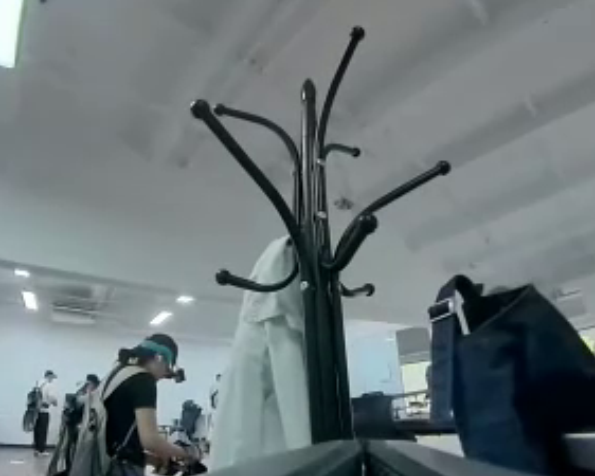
1. What's the range from the camera to point column 502, row 445?
Looks like 0.15m.
2. Give the pixel coordinates of a stand.
column 314, row 267
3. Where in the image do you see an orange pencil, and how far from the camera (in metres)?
This image doesn't seem to have an orange pencil in it.
4. what depth is the bag seen at column 526, row 373 at
Estimated at 0.16m.
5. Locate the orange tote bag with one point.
This image doesn't seem to have an orange tote bag in it.
